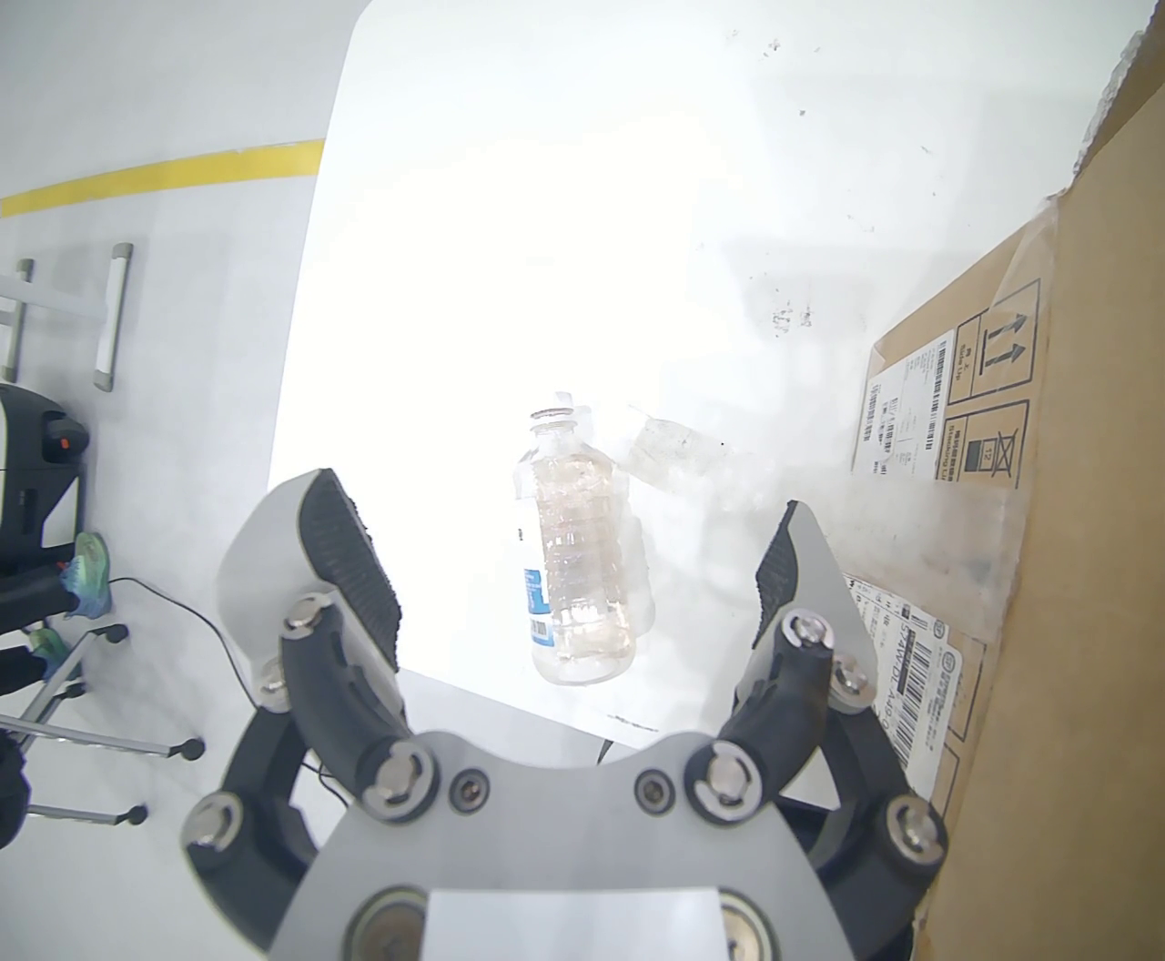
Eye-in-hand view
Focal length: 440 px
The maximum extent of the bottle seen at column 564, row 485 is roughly 17.7 cm.
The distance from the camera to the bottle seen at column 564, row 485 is 26.7 cm.
